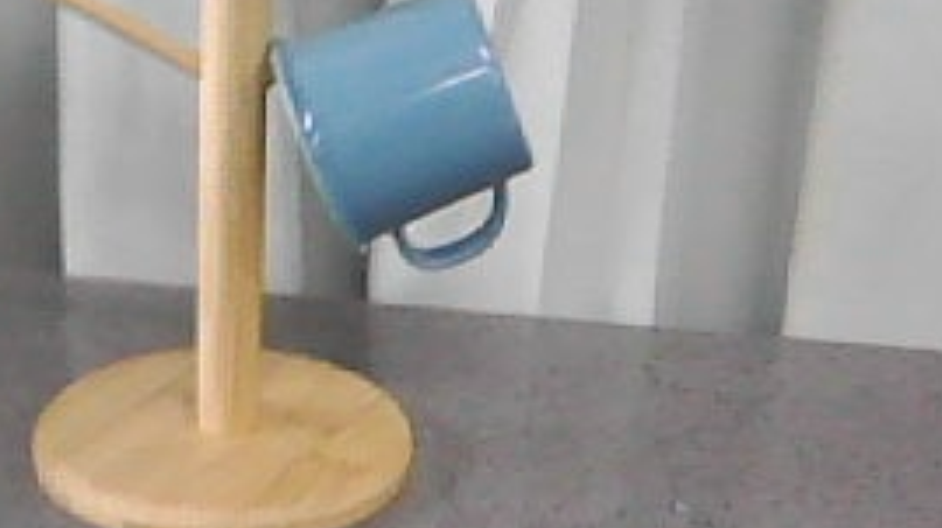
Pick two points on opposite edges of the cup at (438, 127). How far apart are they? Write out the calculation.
Physical size ≈ 7.0 cm
Endpoints: (309, 173), (514, 101)
Apparent size = √((514 - 309)² + (173 - 101)²) = 217 px
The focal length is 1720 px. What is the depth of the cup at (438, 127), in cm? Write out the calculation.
Distance = focal length × physical size / apparent size = 1720 × 7.0 / 217 = 55.5 cm
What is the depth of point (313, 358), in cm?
70.0
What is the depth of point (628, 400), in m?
0.69
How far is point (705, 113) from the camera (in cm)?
73.6
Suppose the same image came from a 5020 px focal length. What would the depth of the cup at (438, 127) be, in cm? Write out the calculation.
Distance = focal length × physical size / apparent size = 5020 × 7.0 / 217 = 161.9 cm
